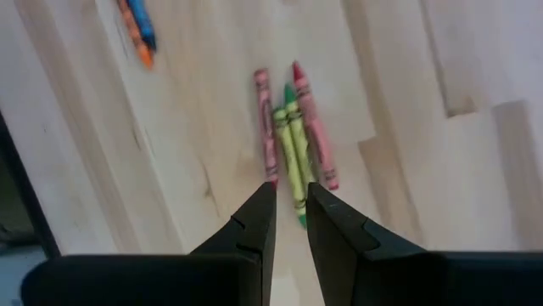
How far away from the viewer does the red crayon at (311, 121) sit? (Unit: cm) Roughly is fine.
19

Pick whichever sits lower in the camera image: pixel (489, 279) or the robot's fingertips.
pixel (489, 279)

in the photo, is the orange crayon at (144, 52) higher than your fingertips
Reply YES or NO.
YES

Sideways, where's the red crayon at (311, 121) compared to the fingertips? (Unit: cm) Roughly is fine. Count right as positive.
2

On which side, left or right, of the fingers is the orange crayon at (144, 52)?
left

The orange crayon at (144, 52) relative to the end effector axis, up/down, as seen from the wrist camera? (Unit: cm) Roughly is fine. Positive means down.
-5

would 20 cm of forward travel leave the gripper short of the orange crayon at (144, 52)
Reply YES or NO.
NO

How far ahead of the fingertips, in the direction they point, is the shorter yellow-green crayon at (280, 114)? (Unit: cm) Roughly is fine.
9

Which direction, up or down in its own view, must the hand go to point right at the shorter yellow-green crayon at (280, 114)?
up

